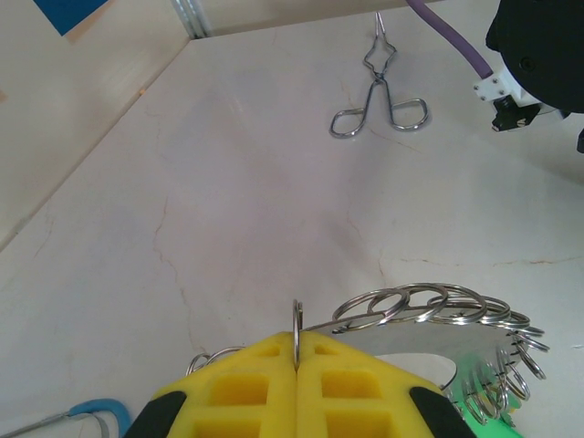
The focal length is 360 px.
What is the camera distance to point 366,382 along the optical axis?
0.071 m

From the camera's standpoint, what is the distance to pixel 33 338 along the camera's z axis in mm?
350

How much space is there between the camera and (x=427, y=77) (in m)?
0.418

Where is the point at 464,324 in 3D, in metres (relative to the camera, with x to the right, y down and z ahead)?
(0.054, 0.033, 0.112)

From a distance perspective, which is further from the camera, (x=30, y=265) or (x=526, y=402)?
(x=30, y=265)

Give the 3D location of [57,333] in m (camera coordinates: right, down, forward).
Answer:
(-0.228, 0.111, 0.344)

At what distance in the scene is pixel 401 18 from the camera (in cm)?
52.2

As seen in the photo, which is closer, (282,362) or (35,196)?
(282,362)

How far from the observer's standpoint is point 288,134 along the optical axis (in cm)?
43.1

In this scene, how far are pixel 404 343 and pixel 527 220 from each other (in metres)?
0.214

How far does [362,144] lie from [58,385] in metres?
0.362

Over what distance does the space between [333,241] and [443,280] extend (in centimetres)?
9.4

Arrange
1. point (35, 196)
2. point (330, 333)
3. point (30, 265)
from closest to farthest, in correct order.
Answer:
point (330, 333), point (30, 265), point (35, 196)

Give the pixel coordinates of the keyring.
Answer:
(297, 319)

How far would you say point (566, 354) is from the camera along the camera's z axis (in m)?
0.211

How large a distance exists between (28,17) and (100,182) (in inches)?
10.07

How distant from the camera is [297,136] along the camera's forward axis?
1.388 feet

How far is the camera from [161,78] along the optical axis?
0.651 m
